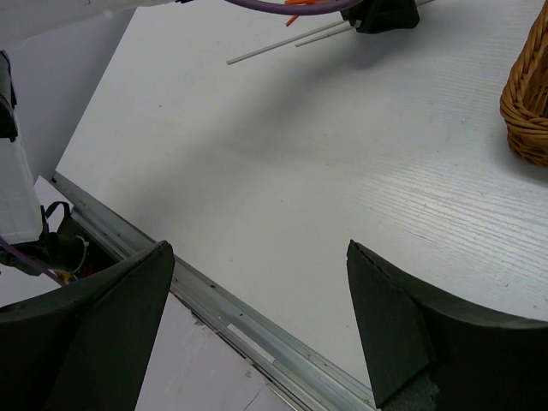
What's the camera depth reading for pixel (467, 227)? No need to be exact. About 32 cm
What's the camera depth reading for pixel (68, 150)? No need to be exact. About 74 cm
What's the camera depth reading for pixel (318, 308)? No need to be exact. About 37 cm
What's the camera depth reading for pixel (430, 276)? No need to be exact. About 32 cm
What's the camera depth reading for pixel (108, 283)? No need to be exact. About 9 cm
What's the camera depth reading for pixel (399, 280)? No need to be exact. About 10 cm
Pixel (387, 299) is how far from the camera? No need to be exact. About 10 cm
